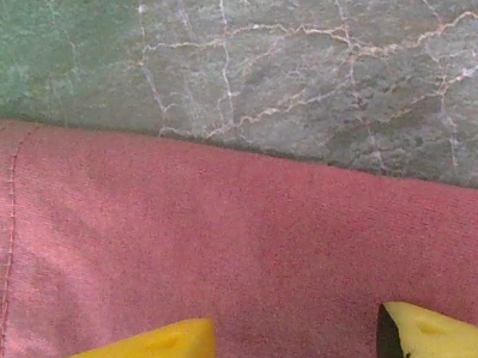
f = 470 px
What distance lies between the cloth at (74, 242) and the tips of the gripper?
Options: 2.0 inches | 4.8 inches | 3.1 inches
2.0 inches
